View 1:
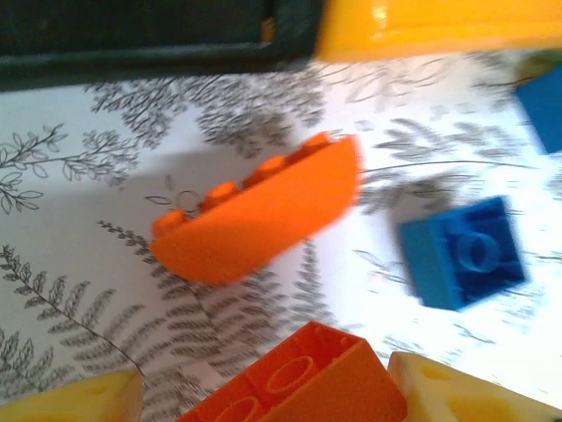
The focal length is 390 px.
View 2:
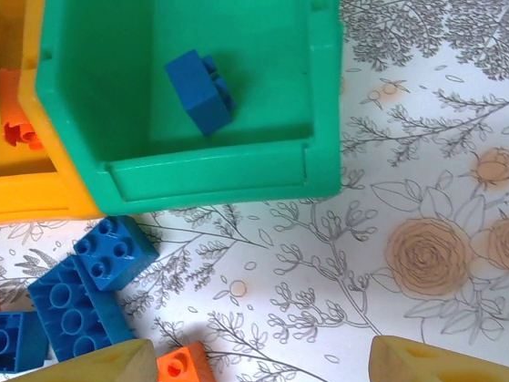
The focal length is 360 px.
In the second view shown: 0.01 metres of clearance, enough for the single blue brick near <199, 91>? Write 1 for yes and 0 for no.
0
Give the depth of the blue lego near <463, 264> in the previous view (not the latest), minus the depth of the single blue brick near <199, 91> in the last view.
-0.053 metres
